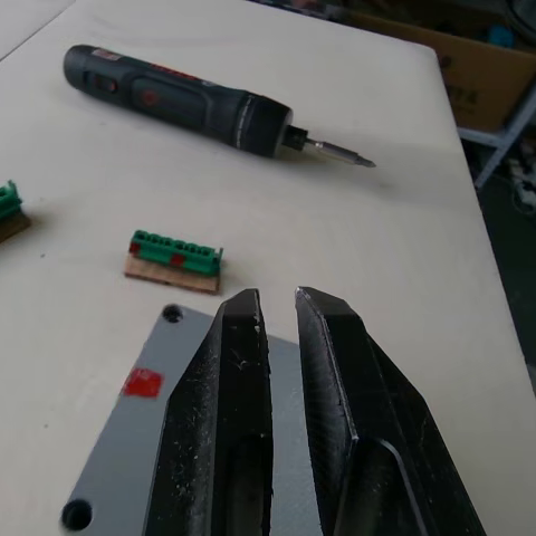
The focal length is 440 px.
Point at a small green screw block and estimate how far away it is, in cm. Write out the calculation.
Pixel: (193, 257)
Endpoints: (131, 243), (220, 263)
Size in pixels = √((220 − 131)² + (263 − 243)²) = 91 px
Actual size ≈ 4.8 cm
Distance from the camera = focal length × actual size / size in pixels = 440 × 4.8 / 91 = 23.2 cm
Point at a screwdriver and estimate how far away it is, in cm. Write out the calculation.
Pixel: (245, 120)
Endpoints: (63, 60), (373, 163)
Size in pixels = √((373 − 63)² + (163 − 60)²) = 327 px
Actual size ≈ 23.3 cm
Distance from the camera = focal length × actual size / size in pixels = 440 × 23.3 / 327 = 31.4 cm
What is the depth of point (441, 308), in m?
0.253
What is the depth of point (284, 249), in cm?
26.4
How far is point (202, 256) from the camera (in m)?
0.229
